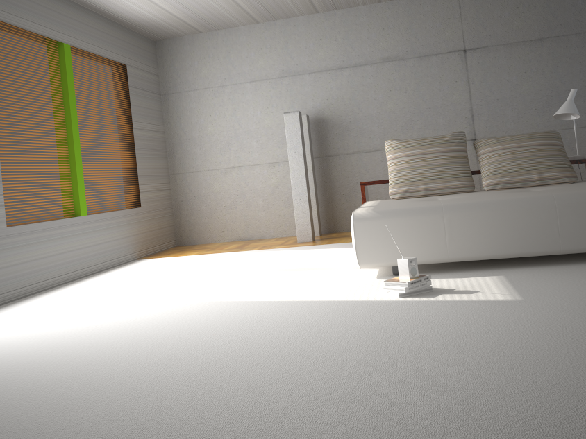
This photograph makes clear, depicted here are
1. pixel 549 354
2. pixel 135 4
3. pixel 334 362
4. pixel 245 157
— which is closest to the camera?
pixel 549 354

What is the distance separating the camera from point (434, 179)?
583cm

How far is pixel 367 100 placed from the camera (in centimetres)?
855

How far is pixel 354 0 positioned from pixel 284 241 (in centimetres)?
340

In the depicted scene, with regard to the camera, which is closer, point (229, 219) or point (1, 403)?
point (1, 403)

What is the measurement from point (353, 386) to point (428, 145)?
13.1ft

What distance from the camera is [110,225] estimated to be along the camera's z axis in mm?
7327

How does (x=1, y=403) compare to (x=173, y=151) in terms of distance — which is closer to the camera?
(x=1, y=403)

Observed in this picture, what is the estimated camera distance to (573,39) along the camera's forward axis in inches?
314

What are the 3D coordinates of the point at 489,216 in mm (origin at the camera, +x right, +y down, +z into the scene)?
(1424, -25, 4536)

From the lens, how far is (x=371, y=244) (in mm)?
4717

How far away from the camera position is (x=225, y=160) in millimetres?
9020

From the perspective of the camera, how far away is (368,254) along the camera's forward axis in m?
4.73

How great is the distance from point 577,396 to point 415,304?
1.63 m

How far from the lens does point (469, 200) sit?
15.6 ft

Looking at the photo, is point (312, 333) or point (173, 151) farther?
point (173, 151)

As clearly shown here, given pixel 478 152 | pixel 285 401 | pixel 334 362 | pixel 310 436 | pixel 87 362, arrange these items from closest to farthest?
1. pixel 310 436
2. pixel 285 401
3. pixel 334 362
4. pixel 87 362
5. pixel 478 152

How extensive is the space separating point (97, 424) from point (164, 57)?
7.58 metres

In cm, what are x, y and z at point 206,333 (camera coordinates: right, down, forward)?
(-49, 65, 355)

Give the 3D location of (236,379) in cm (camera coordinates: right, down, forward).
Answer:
(-24, 68, 267)

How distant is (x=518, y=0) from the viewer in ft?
26.4

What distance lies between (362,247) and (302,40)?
190 inches

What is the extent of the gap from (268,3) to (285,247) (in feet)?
10.4
